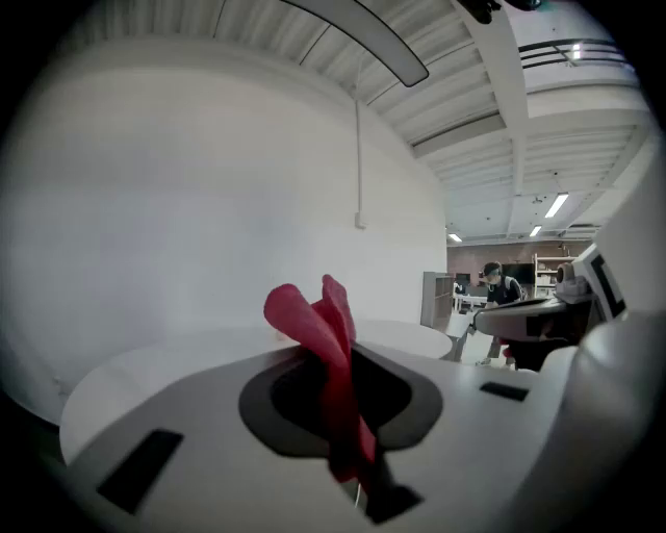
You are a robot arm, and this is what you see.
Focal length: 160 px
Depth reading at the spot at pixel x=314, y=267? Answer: 0.763 m
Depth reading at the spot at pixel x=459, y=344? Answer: 1.076 m
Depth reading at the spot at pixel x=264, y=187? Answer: 0.617 m
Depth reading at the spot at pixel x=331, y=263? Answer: 0.820 m
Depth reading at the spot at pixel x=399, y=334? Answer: 0.626 m
